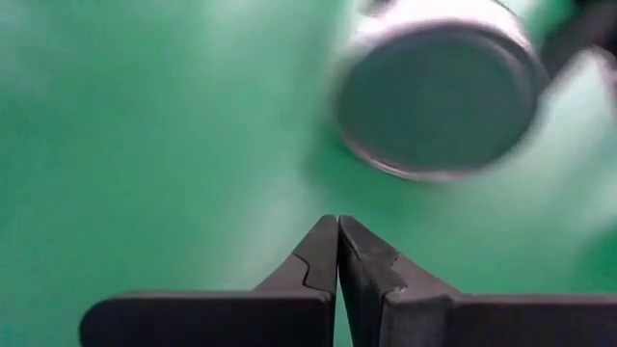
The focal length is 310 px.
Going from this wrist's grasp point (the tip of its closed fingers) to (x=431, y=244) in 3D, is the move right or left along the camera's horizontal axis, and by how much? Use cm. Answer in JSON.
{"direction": "right", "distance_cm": 5.4}

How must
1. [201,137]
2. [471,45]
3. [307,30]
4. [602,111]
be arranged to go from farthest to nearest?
[602,111]
[307,30]
[201,137]
[471,45]

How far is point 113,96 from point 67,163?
4.2cm

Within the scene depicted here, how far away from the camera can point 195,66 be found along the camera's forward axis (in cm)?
18.1

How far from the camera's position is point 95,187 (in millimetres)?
132

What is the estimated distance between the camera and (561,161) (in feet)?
0.783

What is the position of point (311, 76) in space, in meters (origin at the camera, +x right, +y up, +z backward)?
(0.001, 0.066, -0.205)

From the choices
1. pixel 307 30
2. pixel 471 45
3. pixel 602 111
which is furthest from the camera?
pixel 602 111

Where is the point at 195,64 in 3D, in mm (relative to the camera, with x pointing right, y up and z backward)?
(-68, 66, -182)

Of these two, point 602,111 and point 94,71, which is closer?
point 94,71

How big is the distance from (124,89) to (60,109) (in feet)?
0.097

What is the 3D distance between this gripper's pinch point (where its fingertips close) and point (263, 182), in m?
0.059

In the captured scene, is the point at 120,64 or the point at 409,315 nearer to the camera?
the point at 409,315

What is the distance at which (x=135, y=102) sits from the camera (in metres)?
0.158

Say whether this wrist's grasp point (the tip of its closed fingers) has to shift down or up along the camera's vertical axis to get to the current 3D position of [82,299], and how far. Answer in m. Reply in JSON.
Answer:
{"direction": "down", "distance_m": 0.025}

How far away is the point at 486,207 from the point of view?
0.627 feet

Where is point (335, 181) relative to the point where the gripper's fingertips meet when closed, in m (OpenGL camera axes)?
(0.003, 0.016, -0.059)

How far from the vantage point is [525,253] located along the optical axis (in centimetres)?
18.2

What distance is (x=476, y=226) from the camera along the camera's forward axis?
18.1 cm

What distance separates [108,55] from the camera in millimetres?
168

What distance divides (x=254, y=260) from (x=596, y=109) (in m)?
0.359

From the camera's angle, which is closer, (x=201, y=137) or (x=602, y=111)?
(x=201, y=137)

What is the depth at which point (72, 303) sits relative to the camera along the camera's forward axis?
0.110m

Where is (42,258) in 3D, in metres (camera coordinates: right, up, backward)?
(-0.099, -0.030, -0.114)

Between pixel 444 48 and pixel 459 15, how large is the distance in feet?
0.039

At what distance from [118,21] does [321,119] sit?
133 mm

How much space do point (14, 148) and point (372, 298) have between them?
6.17 inches
